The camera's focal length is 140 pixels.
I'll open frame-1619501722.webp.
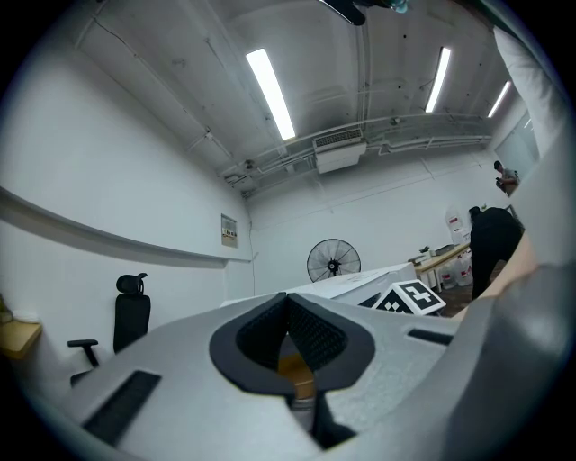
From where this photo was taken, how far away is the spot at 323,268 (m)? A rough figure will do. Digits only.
2.0
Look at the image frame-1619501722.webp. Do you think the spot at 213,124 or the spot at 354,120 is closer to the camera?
spot at 213,124
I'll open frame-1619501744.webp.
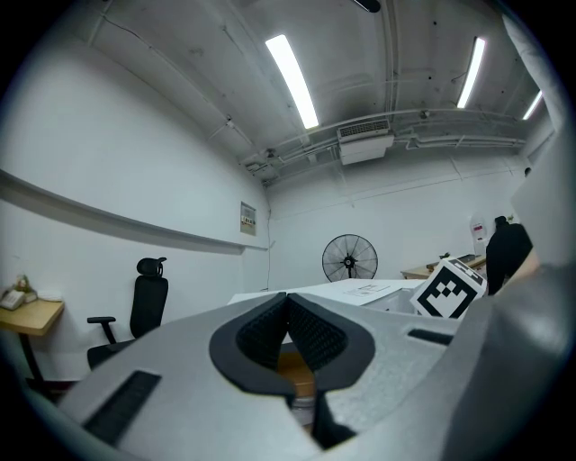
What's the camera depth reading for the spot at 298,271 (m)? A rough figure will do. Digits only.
2.6
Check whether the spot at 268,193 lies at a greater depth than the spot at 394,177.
yes
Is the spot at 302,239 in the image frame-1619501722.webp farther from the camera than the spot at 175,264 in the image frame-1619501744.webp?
yes
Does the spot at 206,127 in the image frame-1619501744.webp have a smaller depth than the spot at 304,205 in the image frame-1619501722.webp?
yes
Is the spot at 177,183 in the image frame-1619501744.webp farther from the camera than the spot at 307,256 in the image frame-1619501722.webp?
no
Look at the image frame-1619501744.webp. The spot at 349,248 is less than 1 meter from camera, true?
no
